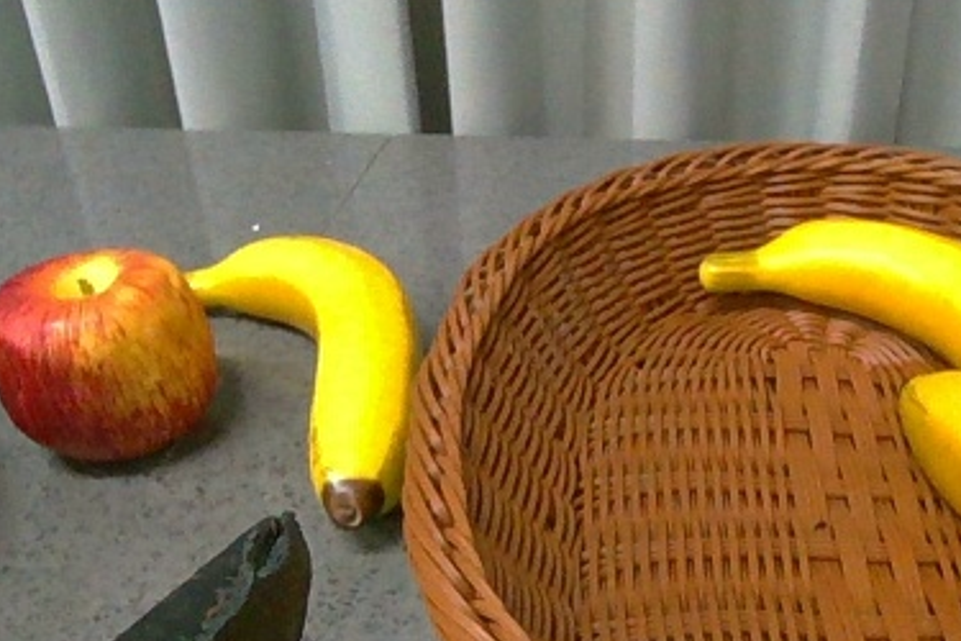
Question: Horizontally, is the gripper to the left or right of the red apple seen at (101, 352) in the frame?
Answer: Right

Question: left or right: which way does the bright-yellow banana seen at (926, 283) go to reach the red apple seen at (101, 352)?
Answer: Left

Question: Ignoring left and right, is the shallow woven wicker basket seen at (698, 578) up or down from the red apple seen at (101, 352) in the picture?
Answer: Down

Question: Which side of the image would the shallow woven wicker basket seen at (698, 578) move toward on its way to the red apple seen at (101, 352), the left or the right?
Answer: Left

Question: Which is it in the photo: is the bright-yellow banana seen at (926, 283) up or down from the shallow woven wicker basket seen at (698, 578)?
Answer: Up

